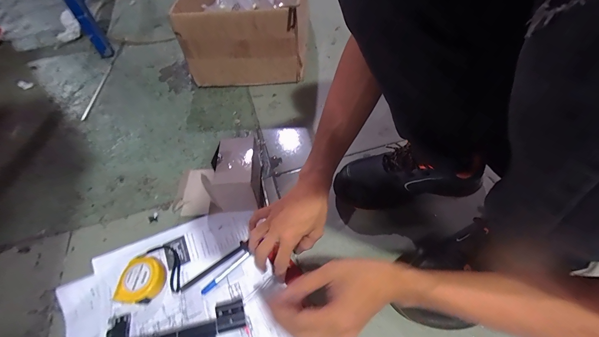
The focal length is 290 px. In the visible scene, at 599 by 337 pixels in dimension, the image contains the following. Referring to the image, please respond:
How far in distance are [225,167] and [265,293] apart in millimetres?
216

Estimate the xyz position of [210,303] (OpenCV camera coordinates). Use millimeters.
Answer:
(-138, 209, 444)

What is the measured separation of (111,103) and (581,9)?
0.871 m

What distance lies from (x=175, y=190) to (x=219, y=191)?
0.123 meters

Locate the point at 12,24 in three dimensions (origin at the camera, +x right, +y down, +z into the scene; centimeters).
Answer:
(-73.0, -36.7, 72.9)

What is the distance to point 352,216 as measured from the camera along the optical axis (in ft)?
1.743

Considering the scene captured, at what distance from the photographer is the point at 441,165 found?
0.435 m

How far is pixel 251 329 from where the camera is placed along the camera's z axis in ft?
1.378

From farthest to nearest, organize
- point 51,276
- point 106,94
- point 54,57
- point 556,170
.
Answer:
point 54,57 > point 106,94 > point 51,276 > point 556,170

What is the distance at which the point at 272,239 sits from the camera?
42.2cm

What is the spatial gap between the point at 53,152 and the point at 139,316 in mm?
437

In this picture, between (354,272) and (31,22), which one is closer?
(354,272)

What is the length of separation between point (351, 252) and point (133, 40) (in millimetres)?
958

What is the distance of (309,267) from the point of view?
477mm

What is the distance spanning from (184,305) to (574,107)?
1.632ft

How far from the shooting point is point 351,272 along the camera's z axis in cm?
31.4

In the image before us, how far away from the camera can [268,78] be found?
74.7cm

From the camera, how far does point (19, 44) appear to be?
0.803 meters

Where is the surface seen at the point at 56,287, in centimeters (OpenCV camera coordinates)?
(-39.6, 19.3, 46.7)

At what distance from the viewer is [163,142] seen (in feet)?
2.183

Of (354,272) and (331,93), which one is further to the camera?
(331,93)

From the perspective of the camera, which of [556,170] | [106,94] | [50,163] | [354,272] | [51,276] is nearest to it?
[556,170]

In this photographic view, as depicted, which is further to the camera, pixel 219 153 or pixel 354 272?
pixel 219 153
